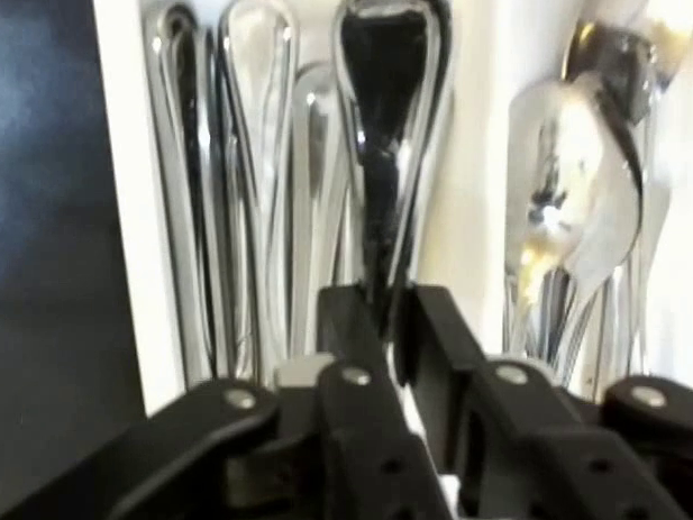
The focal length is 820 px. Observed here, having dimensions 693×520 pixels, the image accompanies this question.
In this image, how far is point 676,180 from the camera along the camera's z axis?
28.7 cm

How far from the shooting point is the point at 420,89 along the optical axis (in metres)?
0.167

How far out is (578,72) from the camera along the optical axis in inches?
10.33

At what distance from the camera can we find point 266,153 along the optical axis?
0.225 meters

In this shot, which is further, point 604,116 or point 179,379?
point 604,116

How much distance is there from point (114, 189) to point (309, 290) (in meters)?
0.065

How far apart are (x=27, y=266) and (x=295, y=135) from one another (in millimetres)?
88

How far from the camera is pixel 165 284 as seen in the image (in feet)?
0.655

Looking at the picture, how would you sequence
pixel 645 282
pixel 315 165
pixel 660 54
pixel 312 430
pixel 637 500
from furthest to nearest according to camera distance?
pixel 645 282, pixel 660 54, pixel 315 165, pixel 312 430, pixel 637 500

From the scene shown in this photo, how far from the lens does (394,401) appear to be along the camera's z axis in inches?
4.83

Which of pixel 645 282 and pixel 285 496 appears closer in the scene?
pixel 285 496

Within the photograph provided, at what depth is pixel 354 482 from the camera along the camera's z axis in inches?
3.75

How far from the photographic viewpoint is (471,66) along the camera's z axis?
0.218 m

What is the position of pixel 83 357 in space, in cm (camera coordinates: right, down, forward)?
(-8.1, 3.0, 24.6)

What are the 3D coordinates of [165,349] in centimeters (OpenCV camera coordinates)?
(-4.5, 2.2, 20.2)

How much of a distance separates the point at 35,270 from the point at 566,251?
0.544 feet

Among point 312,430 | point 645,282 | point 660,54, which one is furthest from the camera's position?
point 645,282

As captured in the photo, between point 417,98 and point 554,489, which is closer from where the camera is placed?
point 554,489

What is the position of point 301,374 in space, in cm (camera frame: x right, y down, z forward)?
(-0.8, 1.9, 13.9)

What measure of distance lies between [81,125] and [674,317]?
21.0cm

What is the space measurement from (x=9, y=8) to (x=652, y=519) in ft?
0.653

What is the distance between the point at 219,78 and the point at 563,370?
0.523 feet

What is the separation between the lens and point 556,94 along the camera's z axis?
0.264 metres
